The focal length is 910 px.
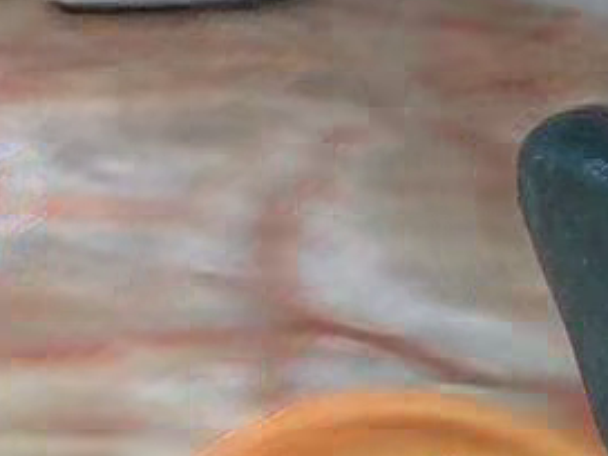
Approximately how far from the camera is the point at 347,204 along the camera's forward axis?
17.04 inches

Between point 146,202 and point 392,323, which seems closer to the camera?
point 392,323

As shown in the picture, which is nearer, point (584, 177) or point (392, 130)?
point (584, 177)

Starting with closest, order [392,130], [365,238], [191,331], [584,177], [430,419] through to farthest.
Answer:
[584,177] < [430,419] < [191,331] < [365,238] < [392,130]

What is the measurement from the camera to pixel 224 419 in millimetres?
294

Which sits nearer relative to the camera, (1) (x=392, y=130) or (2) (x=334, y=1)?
(1) (x=392, y=130)

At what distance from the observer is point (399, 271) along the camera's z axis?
380mm

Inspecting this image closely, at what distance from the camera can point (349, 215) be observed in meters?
0.422

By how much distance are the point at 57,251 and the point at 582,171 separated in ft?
1.040

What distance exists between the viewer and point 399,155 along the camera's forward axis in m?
0.484

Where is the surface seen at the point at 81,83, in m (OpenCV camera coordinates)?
(-0.142, -0.092, 0.563)

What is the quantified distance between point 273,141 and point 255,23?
0.263m

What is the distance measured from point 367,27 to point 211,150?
28.9 centimetres

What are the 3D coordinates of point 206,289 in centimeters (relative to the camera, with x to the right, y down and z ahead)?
(-3.9, 2.4, 36.3)

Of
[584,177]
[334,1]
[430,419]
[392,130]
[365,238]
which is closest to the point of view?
[584,177]

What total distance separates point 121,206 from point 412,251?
13.4 centimetres

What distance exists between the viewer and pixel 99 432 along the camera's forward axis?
11.22 inches

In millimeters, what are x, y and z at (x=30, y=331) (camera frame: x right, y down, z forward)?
(-101, 38, 330)

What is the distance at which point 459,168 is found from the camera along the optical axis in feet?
1.540

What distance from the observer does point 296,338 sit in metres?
0.336

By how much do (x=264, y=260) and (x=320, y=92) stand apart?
20.5cm

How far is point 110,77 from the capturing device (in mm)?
580

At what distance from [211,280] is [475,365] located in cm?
10.7
